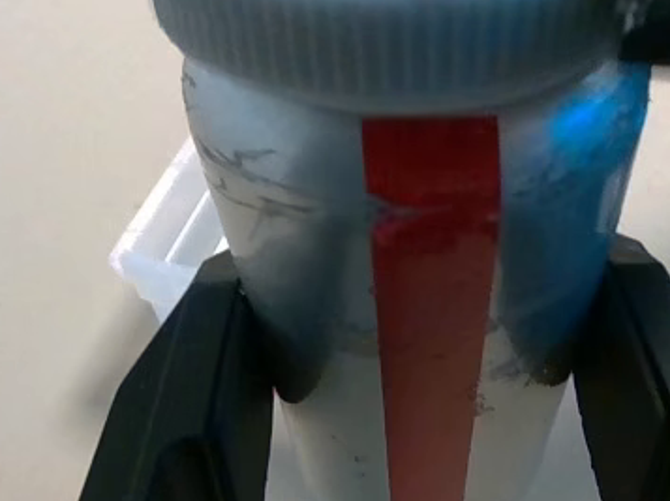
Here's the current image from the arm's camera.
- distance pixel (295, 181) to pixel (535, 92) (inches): 0.9
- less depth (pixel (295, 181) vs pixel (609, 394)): pixel (295, 181)
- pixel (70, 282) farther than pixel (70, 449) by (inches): 1.8
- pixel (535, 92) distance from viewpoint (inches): 2.5
